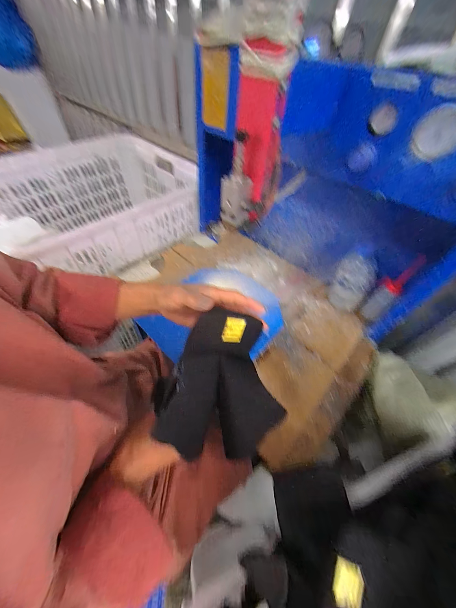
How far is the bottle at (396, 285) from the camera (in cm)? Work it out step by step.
Opposite edges: (422, 255), (363, 319)
Physical size: about 20.7 cm
Size in the image = sqrt((422 - 363)^2 + (319 - 255)^2) = 87 px
Focal length: about 220 px
Distance from the camera = focal length * physical size / size in the image = 220 * 20.7 / 87 = 52.3 cm
